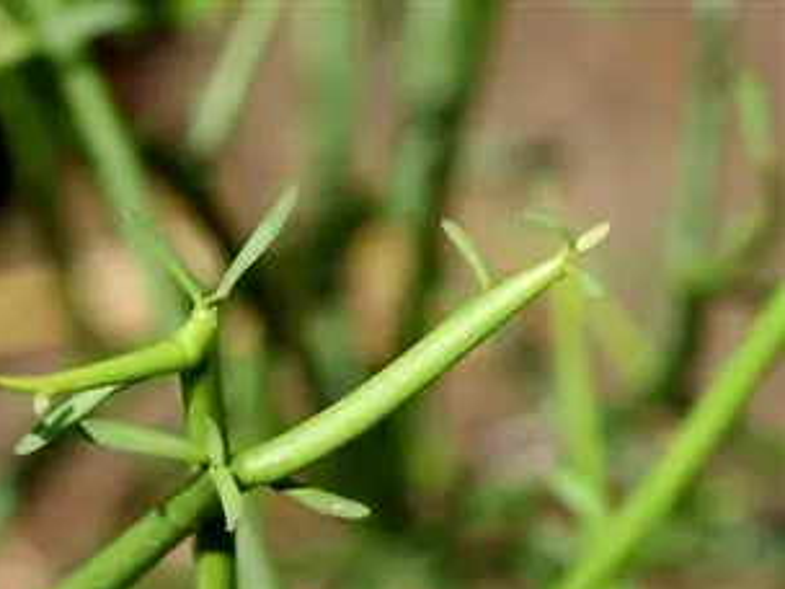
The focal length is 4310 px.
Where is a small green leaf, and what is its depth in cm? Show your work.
Pixel: (140, 440)
Endpoints: (81, 427), (202, 455)
Apparent size = √((202 - 81)² + (455 - 427)²) = 124 px
Actual size ≈ 1.4 cm
Depth = focal length × actual size / apparent size = 4310 × 1.4 / 124 = 48.7 cm
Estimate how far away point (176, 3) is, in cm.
64.1
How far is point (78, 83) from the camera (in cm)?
64.4
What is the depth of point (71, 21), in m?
0.629
